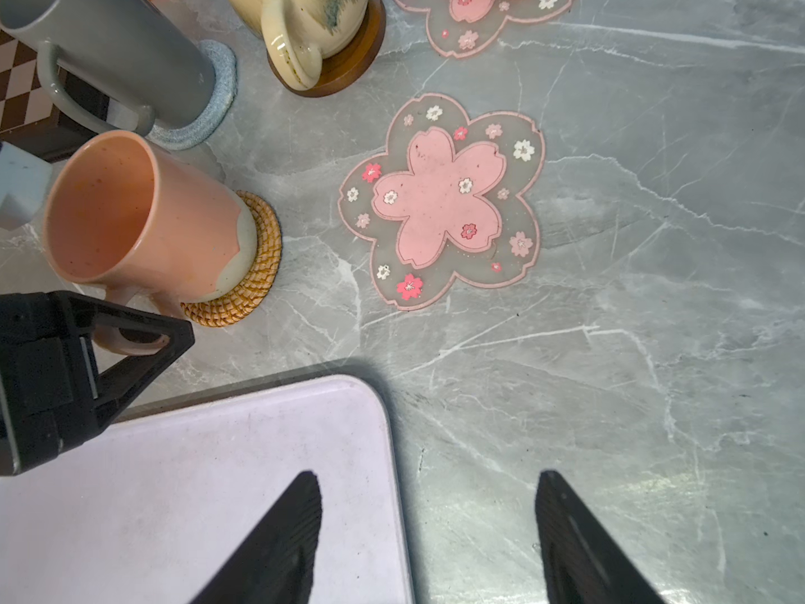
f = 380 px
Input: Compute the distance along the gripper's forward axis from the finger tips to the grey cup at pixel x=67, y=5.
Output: 22.9 cm
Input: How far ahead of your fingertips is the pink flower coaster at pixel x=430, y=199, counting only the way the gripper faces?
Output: 20.7 cm
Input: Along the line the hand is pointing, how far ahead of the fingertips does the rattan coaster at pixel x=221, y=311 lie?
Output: 19.3 cm
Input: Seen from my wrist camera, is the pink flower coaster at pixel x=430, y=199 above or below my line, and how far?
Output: up: 1.2 cm
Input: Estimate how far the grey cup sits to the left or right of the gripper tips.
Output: left: 23.8 cm
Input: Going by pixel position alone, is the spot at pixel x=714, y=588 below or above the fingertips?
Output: below
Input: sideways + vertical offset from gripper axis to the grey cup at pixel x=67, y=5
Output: left: 23.8 cm, up: 12.6 cm
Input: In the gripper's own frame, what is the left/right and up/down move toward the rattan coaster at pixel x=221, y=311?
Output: left: 16.6 cm, down: 6.9 cm
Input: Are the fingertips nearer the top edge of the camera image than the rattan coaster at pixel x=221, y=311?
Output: no
